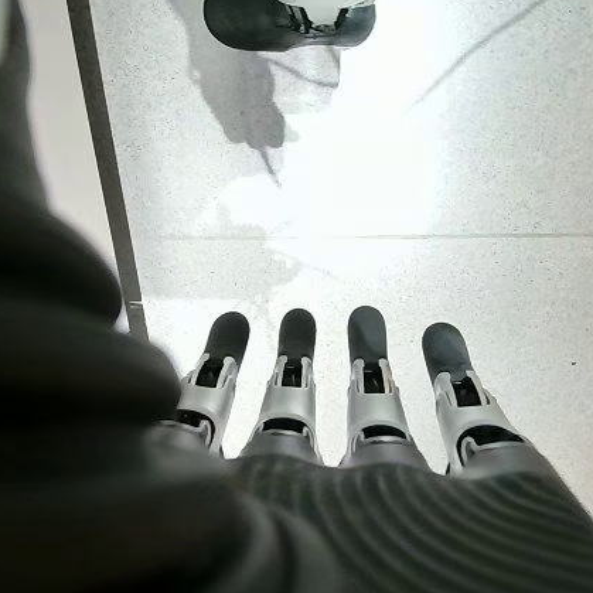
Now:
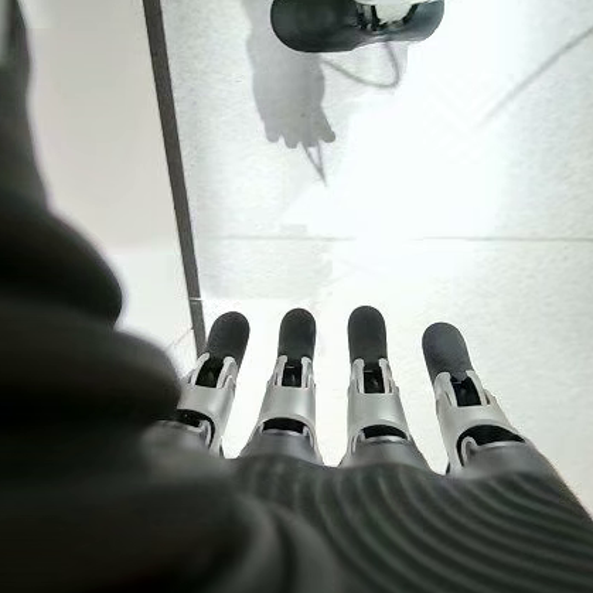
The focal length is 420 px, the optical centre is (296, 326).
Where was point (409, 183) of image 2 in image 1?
[348, 182]
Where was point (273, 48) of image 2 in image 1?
[208, 46]
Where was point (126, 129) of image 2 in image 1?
[51, 125]
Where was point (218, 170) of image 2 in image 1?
[156, 168]
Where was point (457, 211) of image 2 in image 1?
[395, 209]
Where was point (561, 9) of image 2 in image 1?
[483, 15]
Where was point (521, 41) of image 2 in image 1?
[447, 46]
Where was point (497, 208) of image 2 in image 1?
[431, 206]
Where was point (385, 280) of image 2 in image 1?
[329, 278]
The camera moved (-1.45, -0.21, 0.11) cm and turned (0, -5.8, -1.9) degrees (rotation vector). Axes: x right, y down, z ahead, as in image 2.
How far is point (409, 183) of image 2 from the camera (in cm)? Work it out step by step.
Match in image 1: (348, 182)
Lens distortion: small
Without the rotation = (348, 182) rotated by (0, 5.8, 1.9) degrees = (397, 182)
Parallax in x = 397 − 409 = -12 px
Pixels from centre = 397 − 296 = 101 px
Depth = (focal length × move right − pixels from centre × move ahead) ÷ parallax = (420 × (-1.45) − 101 × 0.11) ÷ (-12) = (-609 − 11.11) ÷ (-12) = -620.11 ÷ (-12) = 51.7 cm
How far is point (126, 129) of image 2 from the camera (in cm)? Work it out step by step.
Match in image 1: (51, 125)
Lens distortion: small
Without the rotation = (51, 125) rotated by (0, 5.8, 1.9) degrees = (111, 128)
Parallax in x = 111 − 126 = -15 px
Pixels from centre = 111 − 296 = -185 px
Depth = (focal length × move right − pixels from centre × move ahead) ÷ parallax = (420 × (-1.45) − (-185) × 0.11) ÷ (-15) = (-609 − (-20.35)) ÷ (-15) = -588.65 ÷ (-15) = 39.2 cm
